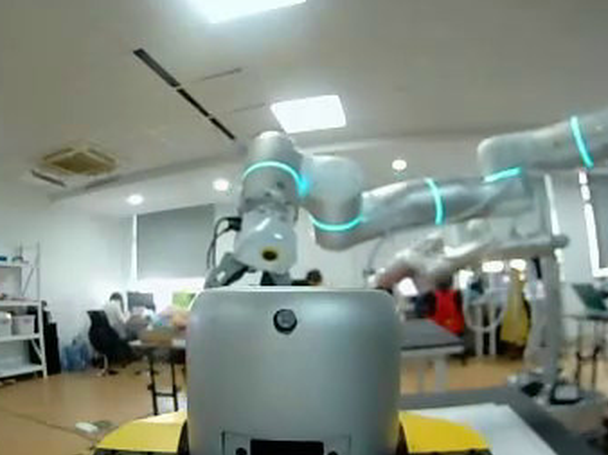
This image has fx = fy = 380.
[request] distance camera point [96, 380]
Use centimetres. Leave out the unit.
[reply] 389.4
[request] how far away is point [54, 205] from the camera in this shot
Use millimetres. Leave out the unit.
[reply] 4638
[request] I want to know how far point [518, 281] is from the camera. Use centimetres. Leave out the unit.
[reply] 378.7
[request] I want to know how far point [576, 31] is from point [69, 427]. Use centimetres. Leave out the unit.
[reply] 481.8
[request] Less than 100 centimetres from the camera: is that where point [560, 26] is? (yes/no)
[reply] No
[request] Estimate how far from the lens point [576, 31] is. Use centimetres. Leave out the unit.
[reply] 196.5
